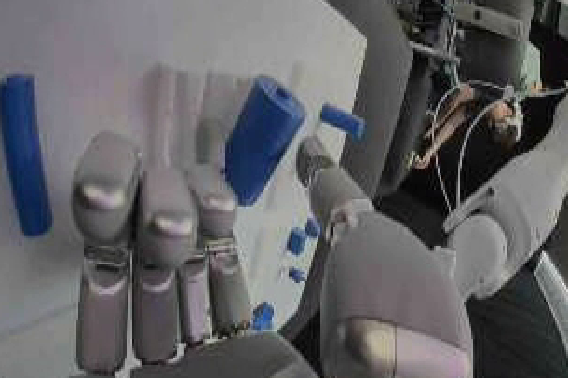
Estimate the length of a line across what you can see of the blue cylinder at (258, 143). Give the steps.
Physical size ≈ 3.1 cm
Opposite edges: (233, 131), (283, 156)
Size in pixels = √((283 − 233)² + (156 − 131)²) = 56 px
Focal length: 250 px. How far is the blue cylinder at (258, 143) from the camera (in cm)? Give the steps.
Distance = focal length × physical size / size in pixels = 250 × 3.1 / 56 = 13.8 cm
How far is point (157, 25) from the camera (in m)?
0.10
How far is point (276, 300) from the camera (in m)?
0.33
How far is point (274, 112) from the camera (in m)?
0.13
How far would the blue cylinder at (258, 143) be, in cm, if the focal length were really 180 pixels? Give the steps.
Distance = focal length × physical size / size in pixels = 180 × 3.1 / 56 = 10.0 cm
